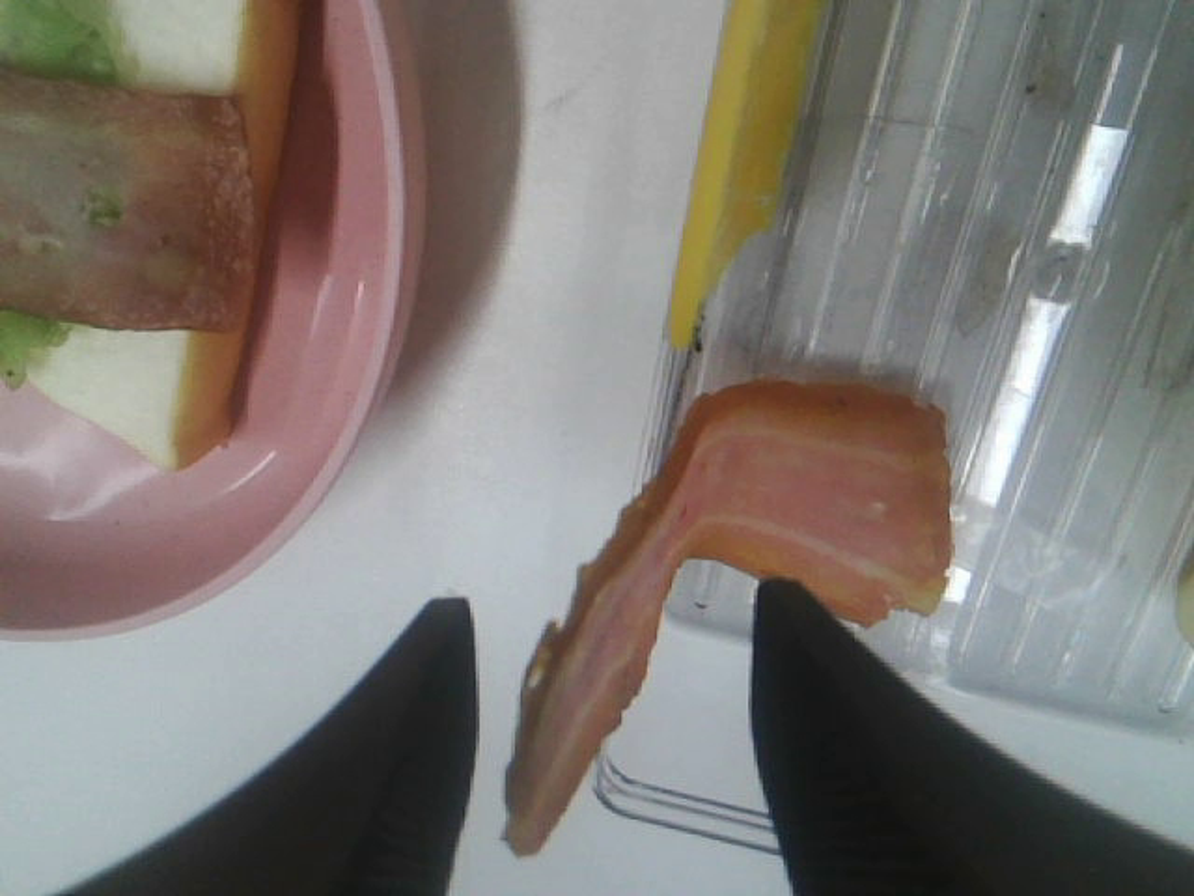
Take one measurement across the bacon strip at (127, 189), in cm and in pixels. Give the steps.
Physical size: about 4.0 cm
Opposite edges: (127, 92), (127, 327)
Apparent size = 327 - 92 = 235 px
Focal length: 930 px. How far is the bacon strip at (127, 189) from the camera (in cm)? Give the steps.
Depth = focal length * physical size / apparent size = 930 * 4.0 / 235 = 15.8 cm
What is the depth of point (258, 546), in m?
0.179
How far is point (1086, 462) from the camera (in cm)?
18.0
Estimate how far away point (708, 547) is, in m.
0.191
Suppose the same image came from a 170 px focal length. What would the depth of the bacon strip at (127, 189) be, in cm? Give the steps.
Depth = focal length * physical size / apparent size = 170 * 4.0 / 235 = 2.9 cm
